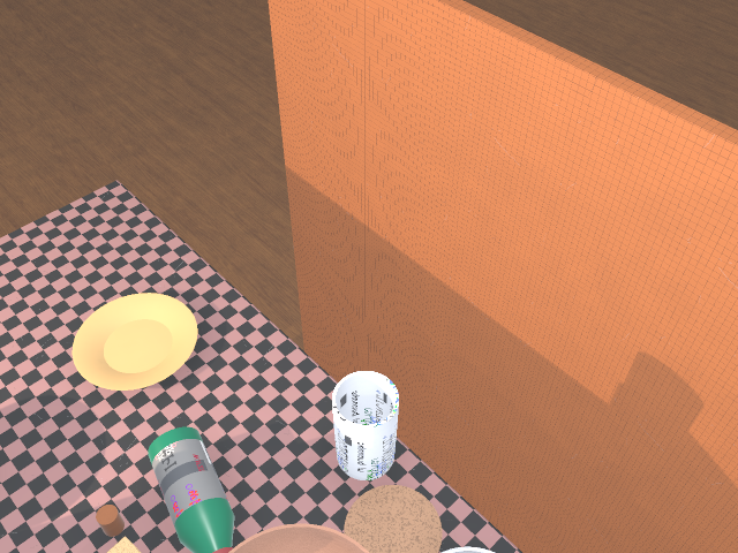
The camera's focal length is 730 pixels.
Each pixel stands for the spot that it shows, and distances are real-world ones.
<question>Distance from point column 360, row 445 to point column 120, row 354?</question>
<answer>32 cm</answer>
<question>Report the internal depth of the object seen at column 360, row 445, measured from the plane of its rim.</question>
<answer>10 cm</answer>
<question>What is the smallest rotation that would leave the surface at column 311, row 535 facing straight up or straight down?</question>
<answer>77 deg</answer>
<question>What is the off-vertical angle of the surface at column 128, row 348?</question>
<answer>90 deg</answer>
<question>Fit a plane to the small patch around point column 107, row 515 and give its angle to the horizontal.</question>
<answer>1 deg</answer>
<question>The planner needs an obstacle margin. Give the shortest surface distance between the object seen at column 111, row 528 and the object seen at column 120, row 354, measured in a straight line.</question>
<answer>14 cm</answer>
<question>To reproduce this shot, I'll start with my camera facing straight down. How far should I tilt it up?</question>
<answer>42 deg</answer>
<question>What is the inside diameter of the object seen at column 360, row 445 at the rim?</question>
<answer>6 cm</answer>
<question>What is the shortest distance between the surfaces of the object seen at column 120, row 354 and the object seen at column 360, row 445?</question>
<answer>20 cm</answer>
